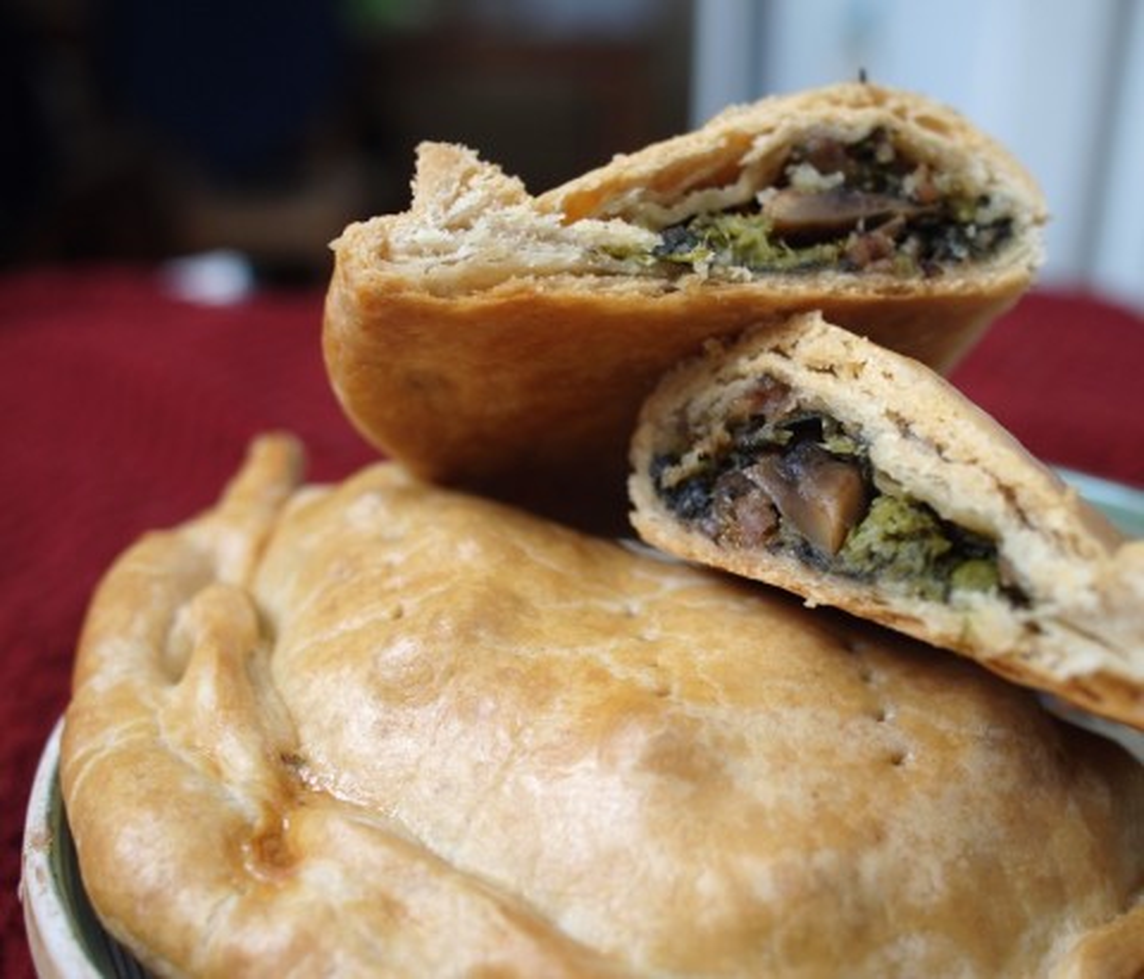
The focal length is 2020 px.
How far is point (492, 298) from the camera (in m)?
0.261
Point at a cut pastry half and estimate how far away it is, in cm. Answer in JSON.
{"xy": [661, 270], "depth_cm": 27.4}
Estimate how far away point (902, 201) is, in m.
0.293
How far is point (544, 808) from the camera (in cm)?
24.1
